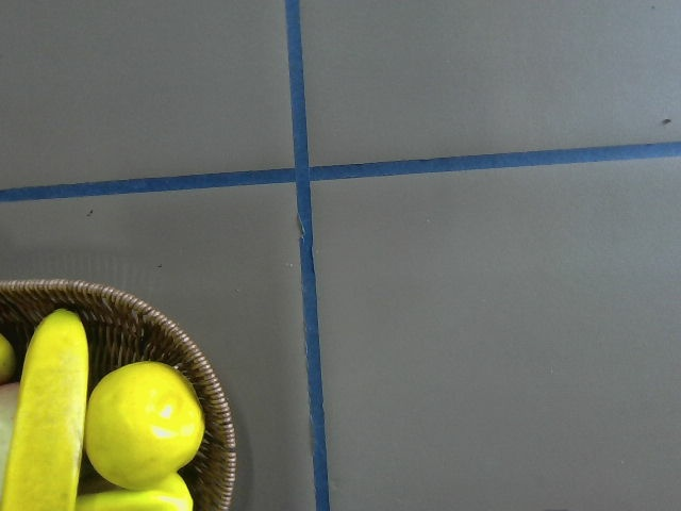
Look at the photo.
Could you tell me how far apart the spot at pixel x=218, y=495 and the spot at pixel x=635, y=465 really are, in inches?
I get 11.6 in.
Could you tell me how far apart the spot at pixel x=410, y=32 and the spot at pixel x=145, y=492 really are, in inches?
I get 13.8 in.
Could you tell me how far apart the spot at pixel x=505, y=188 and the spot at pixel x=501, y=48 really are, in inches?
I get 3.9 in.
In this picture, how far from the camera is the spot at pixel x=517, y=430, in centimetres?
Looks like 35.7 cm.
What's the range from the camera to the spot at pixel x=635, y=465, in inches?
Roughly 14.0 in from the viewpoint.
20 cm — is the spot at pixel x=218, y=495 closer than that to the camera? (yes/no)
no
